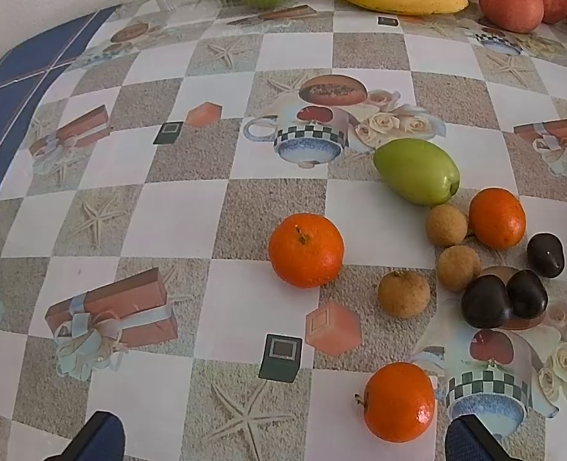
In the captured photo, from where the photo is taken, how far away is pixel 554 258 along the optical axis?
18.4 centimetres

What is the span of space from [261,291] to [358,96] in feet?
0.57

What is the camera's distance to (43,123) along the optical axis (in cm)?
34.3

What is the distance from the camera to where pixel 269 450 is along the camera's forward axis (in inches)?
6.70

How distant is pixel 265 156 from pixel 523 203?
0.592ft

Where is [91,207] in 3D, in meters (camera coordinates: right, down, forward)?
(-0.146, -0.023, 0.272)

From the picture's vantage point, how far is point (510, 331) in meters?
0.18

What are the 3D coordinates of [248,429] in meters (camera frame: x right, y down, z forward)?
(-0.018, 0.100, 0.177)

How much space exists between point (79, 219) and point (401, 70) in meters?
0.28

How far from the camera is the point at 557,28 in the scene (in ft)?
1.14

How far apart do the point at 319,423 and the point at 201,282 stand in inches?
4.16

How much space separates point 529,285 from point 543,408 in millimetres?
68

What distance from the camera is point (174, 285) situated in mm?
226

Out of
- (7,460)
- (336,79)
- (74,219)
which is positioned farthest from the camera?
(336,79)

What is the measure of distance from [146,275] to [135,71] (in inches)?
9.15

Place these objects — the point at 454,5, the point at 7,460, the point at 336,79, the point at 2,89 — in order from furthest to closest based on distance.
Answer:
the point at 2,89 → the point at 454,5 → the point at 336,79 → the point at 7,460

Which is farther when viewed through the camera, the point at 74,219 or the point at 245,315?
the point at 74,219

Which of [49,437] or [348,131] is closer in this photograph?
[49,437]

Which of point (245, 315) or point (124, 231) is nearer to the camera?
point (245, 315)

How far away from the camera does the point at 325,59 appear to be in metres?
0.32

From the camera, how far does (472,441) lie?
8.2cm

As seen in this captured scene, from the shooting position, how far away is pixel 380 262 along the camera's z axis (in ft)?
0.71

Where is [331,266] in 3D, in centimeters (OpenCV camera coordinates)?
(2.4, 1.8, 19.4)
